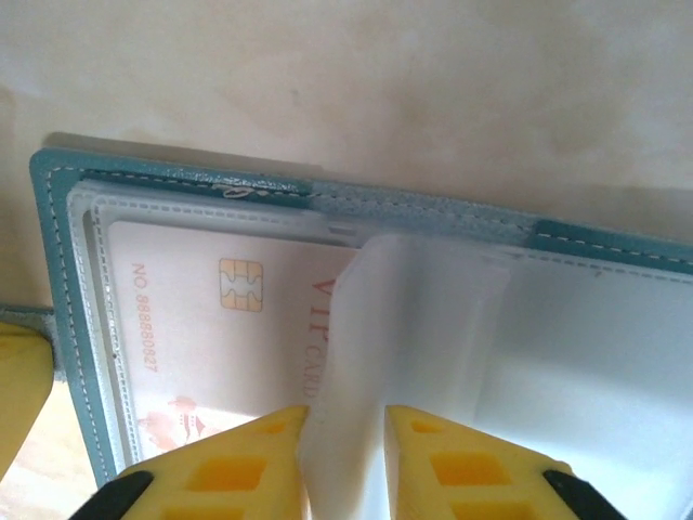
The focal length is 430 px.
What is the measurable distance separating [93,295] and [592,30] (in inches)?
4.22

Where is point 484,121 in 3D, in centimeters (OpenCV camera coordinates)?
(2.5, -2.6, 7.6)

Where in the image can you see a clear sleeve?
(417, 314)

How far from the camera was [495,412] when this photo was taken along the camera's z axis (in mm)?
96

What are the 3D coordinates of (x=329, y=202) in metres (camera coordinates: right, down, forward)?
(-0.003, -0.012, 0.082)

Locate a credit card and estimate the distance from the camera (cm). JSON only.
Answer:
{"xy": [207, 314], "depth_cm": 8.8}

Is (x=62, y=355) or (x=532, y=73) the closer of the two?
(x=532, y=73)

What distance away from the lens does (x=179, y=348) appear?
0.304 ft

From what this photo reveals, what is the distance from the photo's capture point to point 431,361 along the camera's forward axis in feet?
0.297

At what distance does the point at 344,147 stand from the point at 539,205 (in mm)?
39

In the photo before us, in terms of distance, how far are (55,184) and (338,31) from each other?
0.065 m

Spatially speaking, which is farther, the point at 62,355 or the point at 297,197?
the point at 62,355

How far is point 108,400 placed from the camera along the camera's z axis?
10.4 cm

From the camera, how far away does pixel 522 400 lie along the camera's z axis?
95 mm

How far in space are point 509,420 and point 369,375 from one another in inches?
1.39

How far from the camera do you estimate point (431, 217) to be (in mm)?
81

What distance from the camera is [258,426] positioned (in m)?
0.079

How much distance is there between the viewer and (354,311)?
8.5 cm
